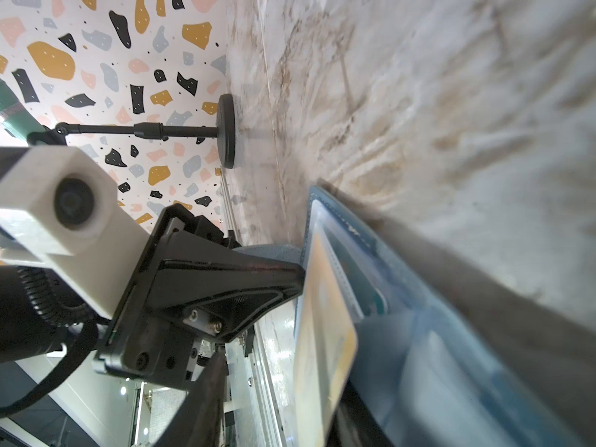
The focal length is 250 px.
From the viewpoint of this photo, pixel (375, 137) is 4 inches away.
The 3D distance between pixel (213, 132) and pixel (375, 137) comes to 15 inches.
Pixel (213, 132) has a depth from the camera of 16 inches.
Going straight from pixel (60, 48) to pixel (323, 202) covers 23 inches.
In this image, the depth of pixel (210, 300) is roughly 5 inches.
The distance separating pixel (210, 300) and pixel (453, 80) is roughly 5 inches.
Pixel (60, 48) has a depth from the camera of 15 inches.
